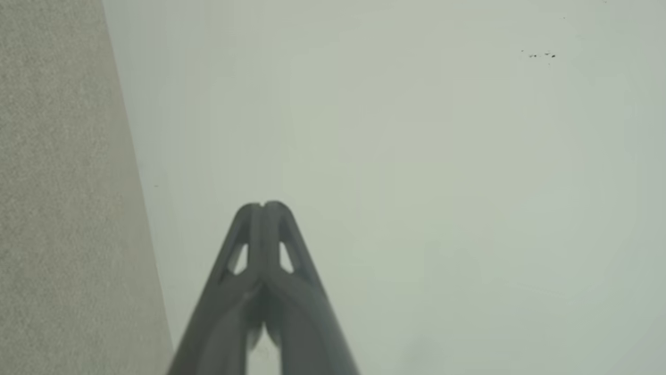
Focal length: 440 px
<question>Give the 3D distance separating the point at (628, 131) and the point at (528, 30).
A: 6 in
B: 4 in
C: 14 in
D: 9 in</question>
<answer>D: 9 in</answer>
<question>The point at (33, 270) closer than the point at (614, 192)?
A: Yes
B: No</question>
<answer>A: Yes</answer>
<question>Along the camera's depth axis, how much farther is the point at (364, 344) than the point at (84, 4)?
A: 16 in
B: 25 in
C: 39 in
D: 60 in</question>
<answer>B: 25 in</answer>
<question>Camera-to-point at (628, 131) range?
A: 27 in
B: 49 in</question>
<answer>A: 27 in</answer>
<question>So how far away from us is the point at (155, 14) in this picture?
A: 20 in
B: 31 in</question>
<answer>A: 20 in</answer>
